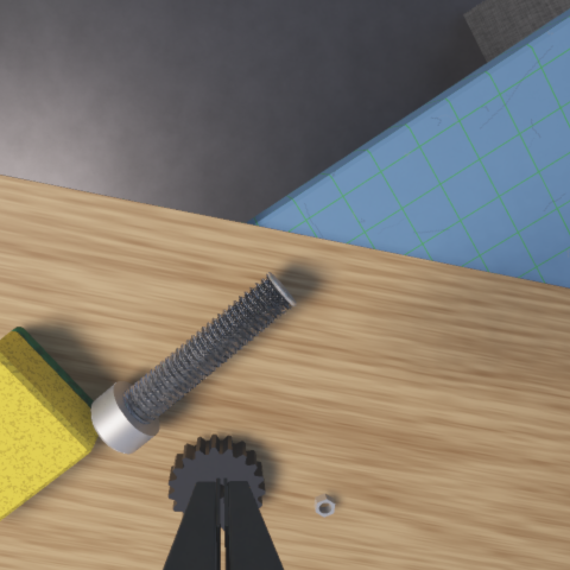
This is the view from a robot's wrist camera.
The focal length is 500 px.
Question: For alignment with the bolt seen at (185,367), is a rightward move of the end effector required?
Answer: no

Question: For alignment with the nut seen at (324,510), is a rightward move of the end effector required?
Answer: yes

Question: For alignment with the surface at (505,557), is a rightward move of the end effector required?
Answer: yes

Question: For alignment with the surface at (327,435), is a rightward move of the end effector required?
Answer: yes

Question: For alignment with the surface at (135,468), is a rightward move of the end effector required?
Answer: no

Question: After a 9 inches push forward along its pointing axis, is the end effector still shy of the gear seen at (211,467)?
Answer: no

